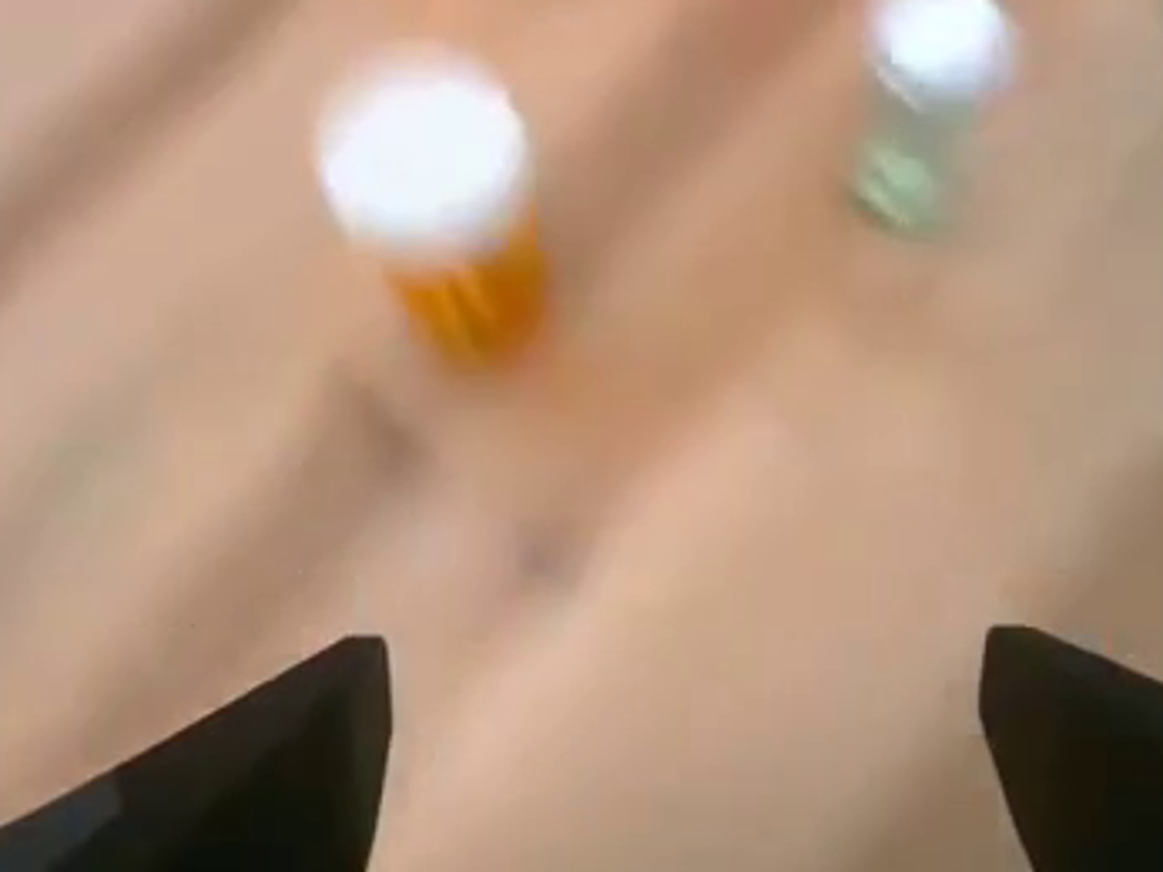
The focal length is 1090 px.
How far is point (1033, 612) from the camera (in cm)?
25.7
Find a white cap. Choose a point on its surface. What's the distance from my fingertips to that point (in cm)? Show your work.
Where the fingertips would meet: at (681, 680), depth ≈ 11.0 cm
White cap: at (423, 149), depth ≈ 22.7 cm
Forward = object depth - fingertip depth = 22.7 - 11.0 = 11.7 cm
Right of the fingertips ≈ -4.3 cm
Down from the fingertips ≈ -9.1 cm
Distance = √(forward² + right² + down²) = √(11.7² + (-4.3)² + (-9.1)²) = 15.4 cm
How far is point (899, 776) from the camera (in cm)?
25.0
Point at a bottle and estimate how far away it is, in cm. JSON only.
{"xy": [940, 25], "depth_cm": 23.0}
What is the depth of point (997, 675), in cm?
10.4
